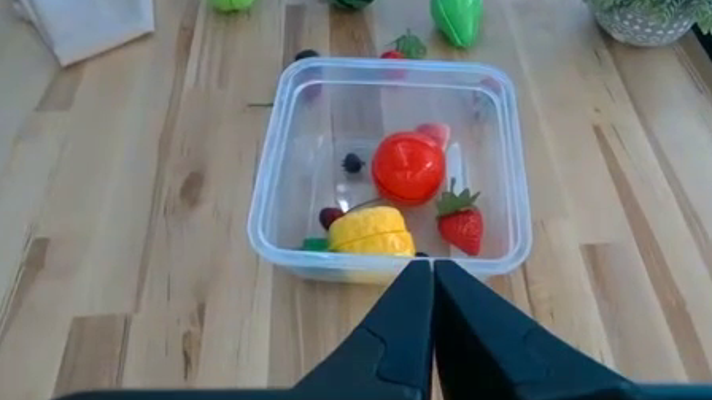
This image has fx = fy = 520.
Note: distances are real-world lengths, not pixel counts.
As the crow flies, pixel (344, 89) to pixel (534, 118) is 16.7cm.
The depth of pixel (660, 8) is 40.9cm.
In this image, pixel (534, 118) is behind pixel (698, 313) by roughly 10.1cm.
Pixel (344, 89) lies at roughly 40.4cm from the camera.
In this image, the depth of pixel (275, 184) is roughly 34.5cm.
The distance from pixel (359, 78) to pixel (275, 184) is 11.3cm.
